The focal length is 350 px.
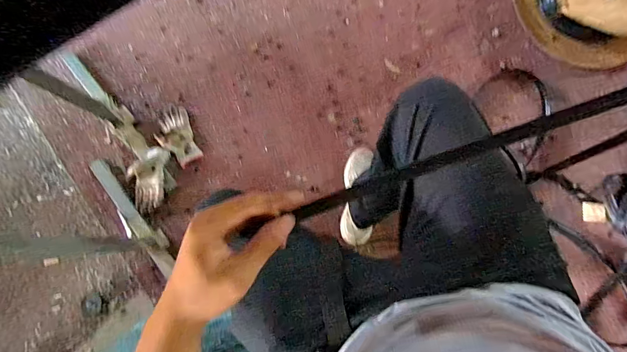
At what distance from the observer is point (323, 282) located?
48.5 cm

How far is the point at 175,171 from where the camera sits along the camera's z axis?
3.549 ft

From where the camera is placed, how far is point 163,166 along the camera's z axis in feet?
3.532

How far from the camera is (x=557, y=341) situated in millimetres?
308

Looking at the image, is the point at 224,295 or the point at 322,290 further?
the point at 322,290

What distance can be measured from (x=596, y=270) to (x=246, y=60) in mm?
1249

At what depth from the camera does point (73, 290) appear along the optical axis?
3.448ft

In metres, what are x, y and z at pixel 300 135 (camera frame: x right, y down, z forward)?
(-0.042, -0.129, 1.106)

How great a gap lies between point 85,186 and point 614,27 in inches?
65.48

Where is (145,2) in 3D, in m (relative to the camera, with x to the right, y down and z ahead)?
(-0.583, -0.605, 1.208)

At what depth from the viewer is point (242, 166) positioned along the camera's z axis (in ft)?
3.643

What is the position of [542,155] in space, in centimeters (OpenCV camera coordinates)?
(71.7, -6.5, 108.6)

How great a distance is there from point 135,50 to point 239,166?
552 millimetres

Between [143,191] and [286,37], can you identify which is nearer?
[143,191]

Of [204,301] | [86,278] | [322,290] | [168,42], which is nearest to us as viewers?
[204,301]

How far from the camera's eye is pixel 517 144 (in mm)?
1110

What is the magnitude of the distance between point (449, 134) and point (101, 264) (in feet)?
3.436

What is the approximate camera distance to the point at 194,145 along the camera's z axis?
1.105 metres

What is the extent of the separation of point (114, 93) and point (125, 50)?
0.161 m

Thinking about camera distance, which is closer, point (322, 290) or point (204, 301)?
point (204, 301)

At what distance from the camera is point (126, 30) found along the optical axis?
1.191m

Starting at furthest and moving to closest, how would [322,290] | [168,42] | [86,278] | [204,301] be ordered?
[168,42], [86,278], [322,290], [204,301]

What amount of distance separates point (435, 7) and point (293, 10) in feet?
1.591
